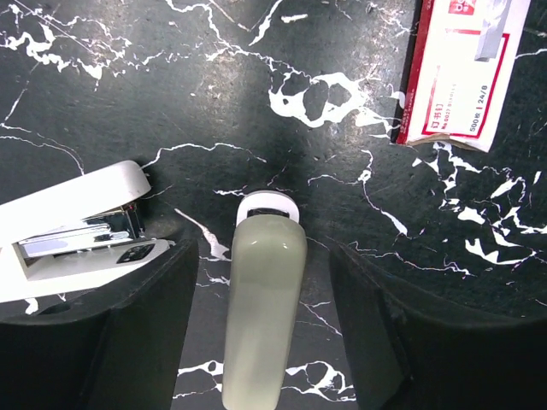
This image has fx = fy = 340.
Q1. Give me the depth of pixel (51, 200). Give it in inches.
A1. 5.4 in.

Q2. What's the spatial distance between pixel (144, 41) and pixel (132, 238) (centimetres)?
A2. 8.6 cm.

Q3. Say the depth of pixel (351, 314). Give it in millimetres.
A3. 113 mm.

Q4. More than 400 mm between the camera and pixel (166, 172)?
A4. No.

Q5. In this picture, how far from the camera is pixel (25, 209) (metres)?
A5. 0.137 m.

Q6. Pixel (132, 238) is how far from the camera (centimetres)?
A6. 14.9 cm.

